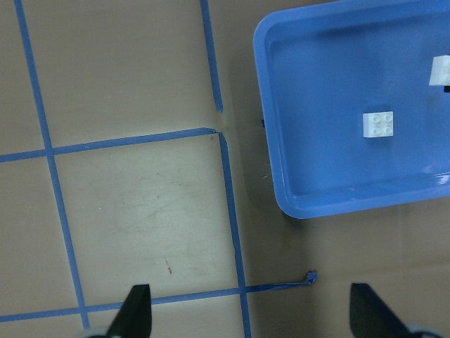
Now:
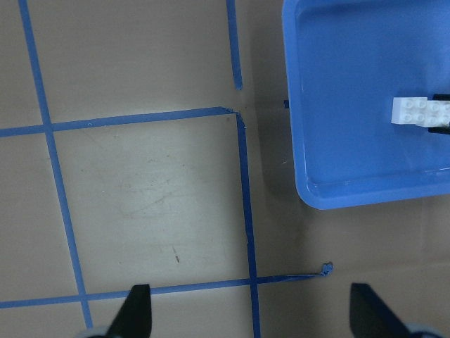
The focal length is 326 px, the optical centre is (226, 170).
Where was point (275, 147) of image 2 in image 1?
[255, 162]
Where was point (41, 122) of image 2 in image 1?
[43, 147]
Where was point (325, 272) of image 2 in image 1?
[310, 280]
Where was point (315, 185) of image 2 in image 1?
[294, 196]
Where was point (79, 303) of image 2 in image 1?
[78, 315]
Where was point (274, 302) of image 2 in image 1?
[263, 310]
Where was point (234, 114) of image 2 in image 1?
[217, 134]
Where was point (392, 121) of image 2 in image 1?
[364, 135]
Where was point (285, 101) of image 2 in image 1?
[262, 120]
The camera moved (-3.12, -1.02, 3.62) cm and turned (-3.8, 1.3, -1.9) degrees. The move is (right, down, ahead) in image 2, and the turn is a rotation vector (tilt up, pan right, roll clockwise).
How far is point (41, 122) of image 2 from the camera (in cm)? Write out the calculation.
Match in image 1: (43, 147)
Lens distortion: small
Corrected for the turn = (43, 147) rotated by (3.8, -1.3, 1.9) degrees = (33, 118)
Shift in x = 33 − 41 = -8 px, too small to triangulate
Depth ≈ 40.5 cm
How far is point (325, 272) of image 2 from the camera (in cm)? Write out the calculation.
Match in image 1: (310, 280)
Lens distortion: small
Corrected for the turn = (310, 280) rotated by (3.8, -1.3, 1.9) degrees = (297, 258)
Shift in x = 297 − 325 = -28 px
Pixels from centre = 297 − 226 = 71 px
Depth = (focal length × move right − pixels from centre × move ahead) ÷ shift = (326 × (-3.12) − 71 × 3.62) ÷ (-28) = (-1017.12 − 257.02) ÷ (-28) = -1274.14 ÷ (-28) = 45.5 cm
